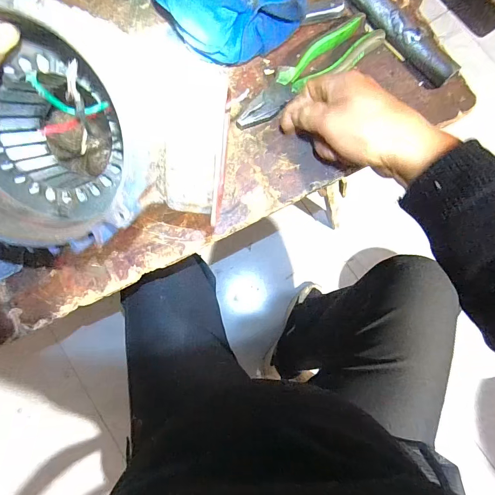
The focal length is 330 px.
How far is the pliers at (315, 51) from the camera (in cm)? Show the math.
Edges: (236, 124), (384, 31)
Real size across the line of sight ≈ 19.9 cm
Apparent size = sqrt((384 - 236)^2 + (124 - 31)^2) = 175 px
Distance from the camera = focal length * real size / apparent size = 330 * 19.9 / 175 = 37.5 cm
